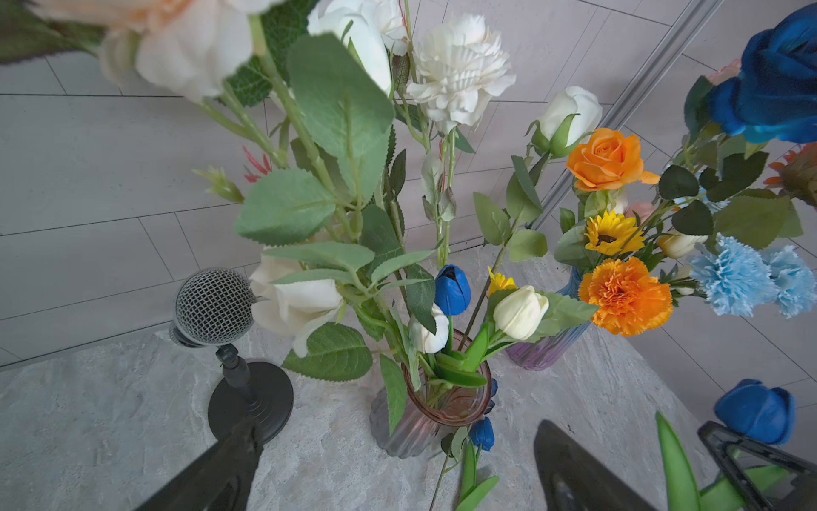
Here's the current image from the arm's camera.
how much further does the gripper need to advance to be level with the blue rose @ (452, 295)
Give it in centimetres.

13.3

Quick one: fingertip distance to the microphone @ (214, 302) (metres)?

0.157

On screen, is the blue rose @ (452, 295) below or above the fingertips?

above

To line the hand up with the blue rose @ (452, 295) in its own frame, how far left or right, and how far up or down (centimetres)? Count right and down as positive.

(+4.3, +3.6)

